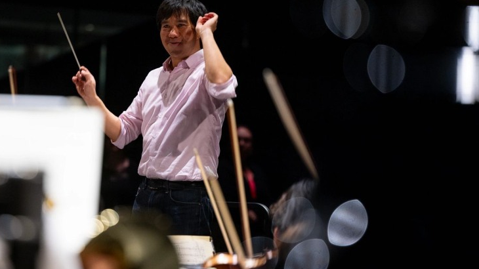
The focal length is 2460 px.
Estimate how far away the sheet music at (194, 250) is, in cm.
893.7
